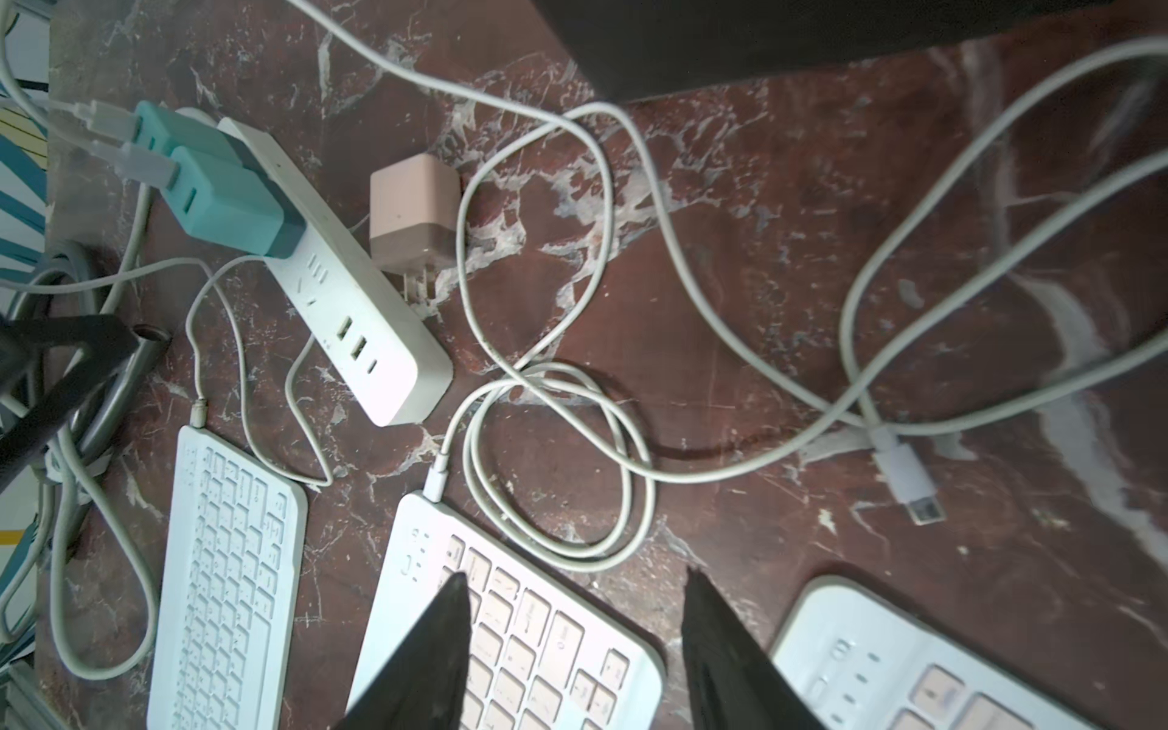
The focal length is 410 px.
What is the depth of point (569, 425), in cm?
18.5
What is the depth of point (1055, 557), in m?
0.120
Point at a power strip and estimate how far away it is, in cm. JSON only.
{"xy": [387, 356], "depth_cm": 19.8}
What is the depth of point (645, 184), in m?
0.170
